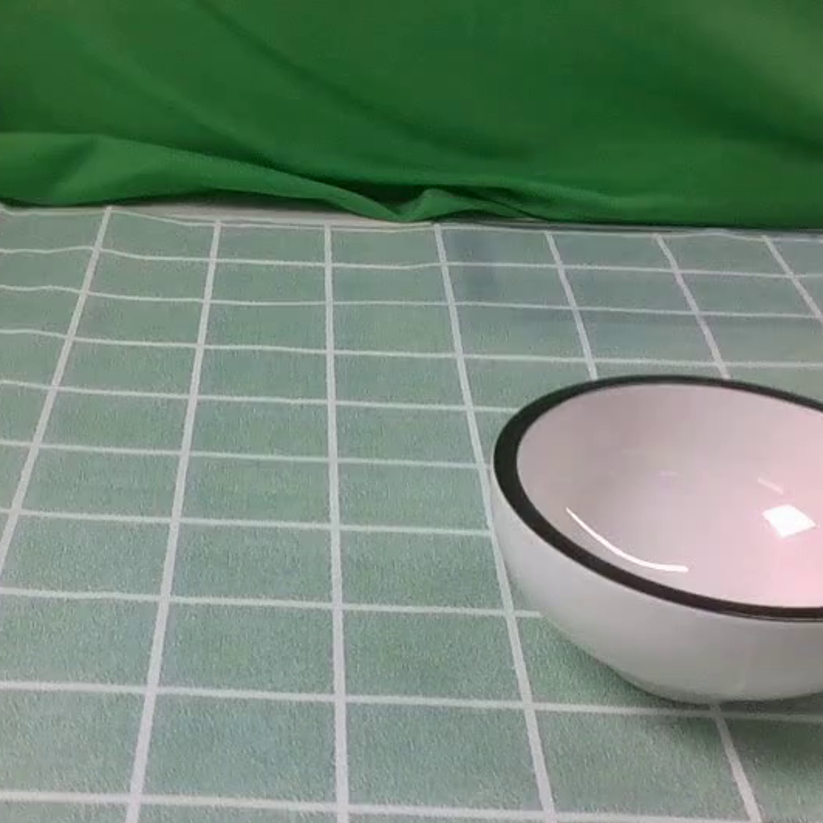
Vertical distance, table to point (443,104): 4.5 cm
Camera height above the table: 22.3 cm
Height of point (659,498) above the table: 2.9 cm
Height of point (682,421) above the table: 4.3 cm
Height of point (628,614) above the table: 4.4 cm
